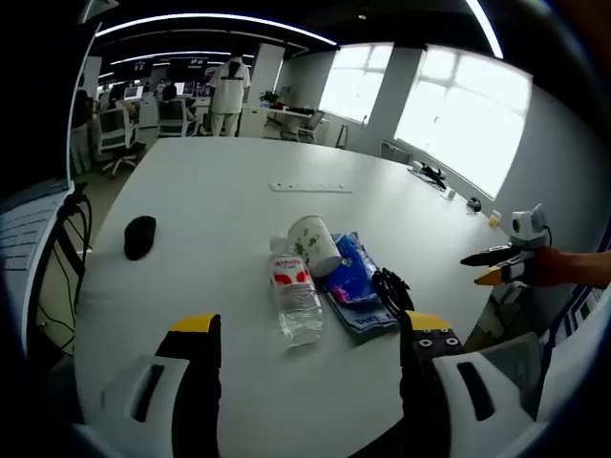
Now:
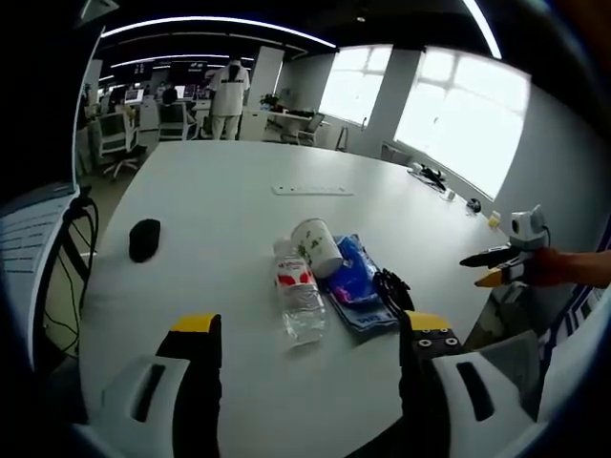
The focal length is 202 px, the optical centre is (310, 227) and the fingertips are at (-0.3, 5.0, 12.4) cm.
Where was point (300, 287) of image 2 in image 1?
[296, 286]
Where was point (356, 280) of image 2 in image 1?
[355, 279]
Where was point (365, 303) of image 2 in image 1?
[363, 304]
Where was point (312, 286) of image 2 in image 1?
[309, 286]
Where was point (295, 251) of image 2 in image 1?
[292, 249]
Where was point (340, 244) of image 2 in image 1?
[338, 242]
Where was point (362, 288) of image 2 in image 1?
[361, 288]
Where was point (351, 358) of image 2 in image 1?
[350, 359]
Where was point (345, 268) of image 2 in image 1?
[343, 267]
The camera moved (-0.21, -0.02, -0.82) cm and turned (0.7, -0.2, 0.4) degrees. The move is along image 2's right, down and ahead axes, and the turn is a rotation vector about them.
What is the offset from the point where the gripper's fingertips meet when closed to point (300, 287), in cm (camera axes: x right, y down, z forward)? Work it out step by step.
Same point in image 1: (296, 286)
Lens distortion: small
Corrected for the turn = (296, 286) rotated by (-0.7, 0.2, -0.4) degrees = (297, 289)
Shift in x = 297 - 300 = -3 px, too small to triangulate
Depth by eye ≈ 25.4 cm
Right of the camera ≈ -1.4 cm
Down from the camera ≈ 7.8 cm
From the fingertips = (right, down, depth) - fingertips = (-1.4, 7.8, 25.4) - (-0.3, 5.0, 12.4) = (-1.1, 2.8, 13.0) cm
Between the fingers? no
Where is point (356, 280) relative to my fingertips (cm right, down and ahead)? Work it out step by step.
Same point in image 1: (355, 279)
Lens distortion: small
Corrected for the turn = (355, 279) rotated by (-0.7, 0.2, -0.4) degrees = (356, 281)
Shift in y = 281 - 280 = 1 px, too small to triangulate
Depth by eye ≈ 32.5 cm
Right of the camera ≈ 7.7 cm
Down from the camera ≈ 8.9 cm
From the fingertips = (right, down, depth) - fingertips = (7.7, 8.9, 32.5) - (-0.3, 5.0, 12.4) = (8.0, 3.9, 20.1) cm
Between the fingers? no
